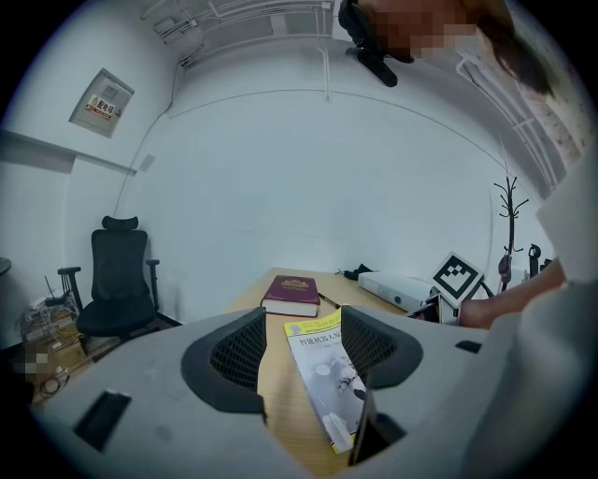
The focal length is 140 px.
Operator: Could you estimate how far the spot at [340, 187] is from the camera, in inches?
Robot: 32.7 inches
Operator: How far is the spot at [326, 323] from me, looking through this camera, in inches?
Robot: 12.0 inches
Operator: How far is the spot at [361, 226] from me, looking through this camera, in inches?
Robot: 32.8 inches
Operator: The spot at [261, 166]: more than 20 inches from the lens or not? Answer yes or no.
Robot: Yes
